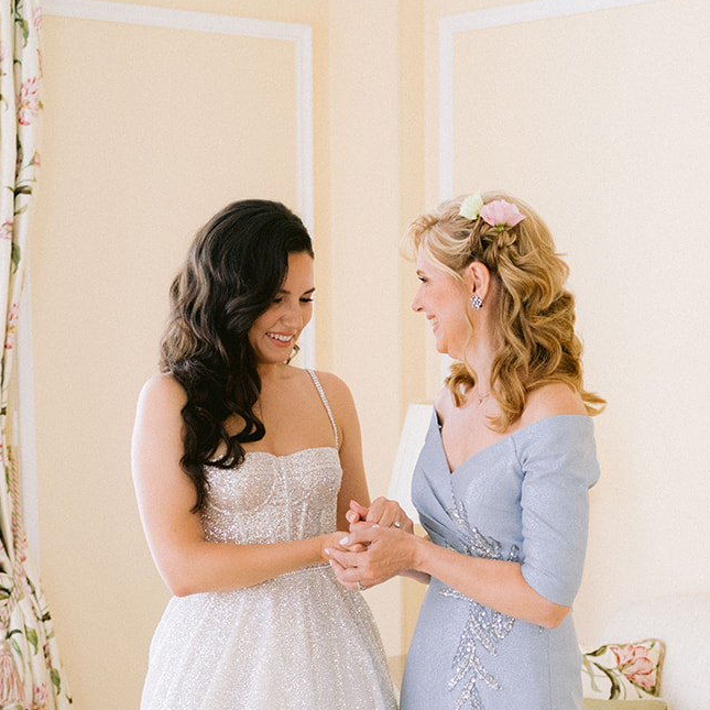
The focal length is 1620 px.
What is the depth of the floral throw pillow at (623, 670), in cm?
428.9
